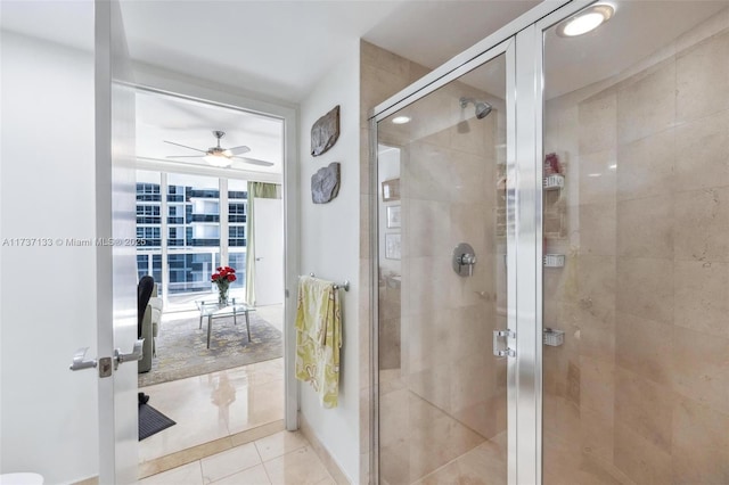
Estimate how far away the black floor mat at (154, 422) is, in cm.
217.9
